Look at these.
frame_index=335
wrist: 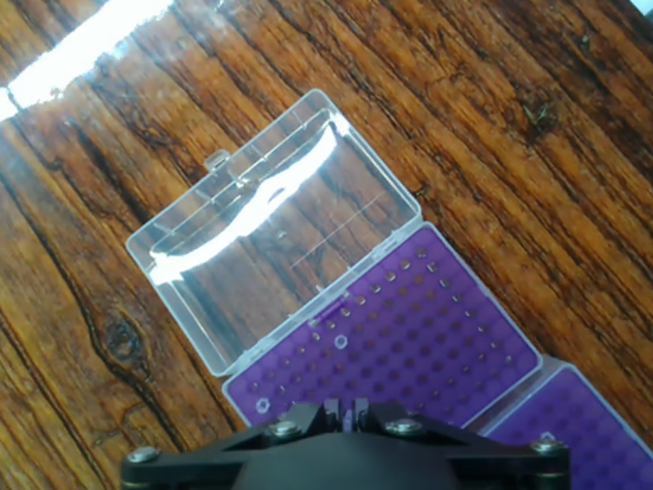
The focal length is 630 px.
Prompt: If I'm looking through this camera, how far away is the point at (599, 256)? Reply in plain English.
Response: The camera is separated from the point at (599, 256) by 0.317 m.

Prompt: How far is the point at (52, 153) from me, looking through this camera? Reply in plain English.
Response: The image puts the point at (52, 153) at a depth of 0.351 m.

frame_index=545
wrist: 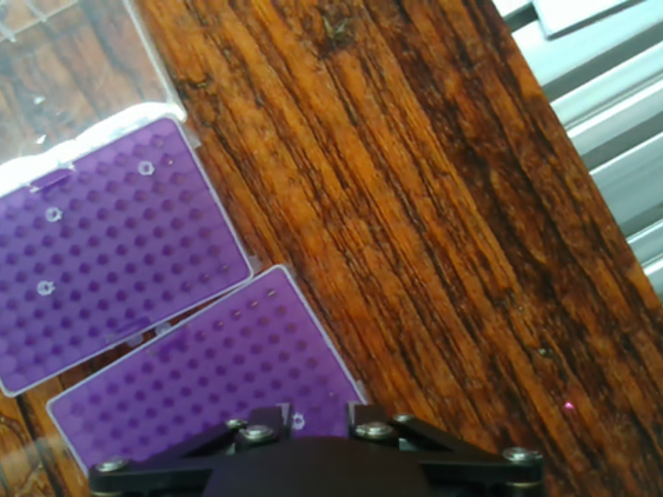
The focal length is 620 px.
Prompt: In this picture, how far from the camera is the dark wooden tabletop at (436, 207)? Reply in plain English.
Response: In this image, the depth of the dark wooden tabletop at (436, 207) is roughly 0.316 m.

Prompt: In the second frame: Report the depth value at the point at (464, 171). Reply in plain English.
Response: The distance between the lens and the point at (464, 171) is 0.316 m.

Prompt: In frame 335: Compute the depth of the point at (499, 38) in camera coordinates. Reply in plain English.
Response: The distance from the camera to the point at (499, 38) is 0.327 m.

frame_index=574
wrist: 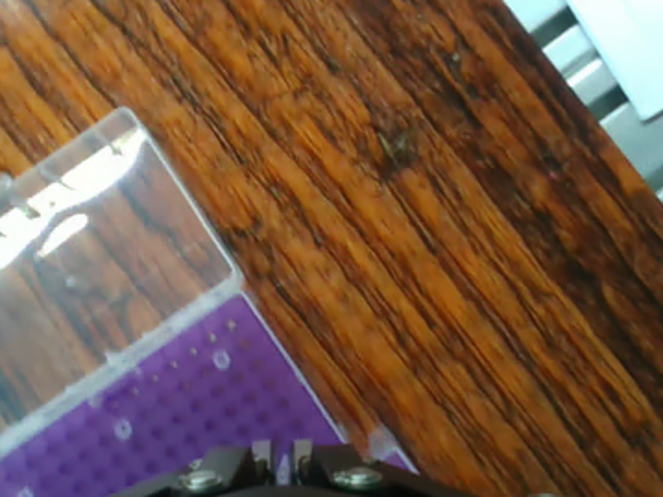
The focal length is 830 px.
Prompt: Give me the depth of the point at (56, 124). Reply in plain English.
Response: The point at (56, 124) has a depth from the camera of 0.357 m.

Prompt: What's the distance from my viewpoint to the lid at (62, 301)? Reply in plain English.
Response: Seen from the camera, the lid at (62, 301) lies at a depth of 0.355 m.

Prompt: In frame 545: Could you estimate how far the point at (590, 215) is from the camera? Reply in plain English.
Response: The image puts the point at (590, 215) at a depth of 0.317 m.

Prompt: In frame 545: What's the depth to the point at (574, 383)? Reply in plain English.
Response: The depth at the point at (574, 383) is 0.319 m.

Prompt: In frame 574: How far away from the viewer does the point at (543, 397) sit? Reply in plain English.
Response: The point at (543, 397) sits 0.363 m from the camera.

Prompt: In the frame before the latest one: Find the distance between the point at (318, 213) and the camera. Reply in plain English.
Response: From the look of it, the point at (318, 213) is 0.317 m from the camera.

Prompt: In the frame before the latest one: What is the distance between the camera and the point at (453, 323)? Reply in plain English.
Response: The distance from the camera to the point at (453, 323) is 0.318 m.

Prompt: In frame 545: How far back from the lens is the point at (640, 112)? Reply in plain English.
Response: From the lens, the point at (640, 112) is about 0.317 m away.

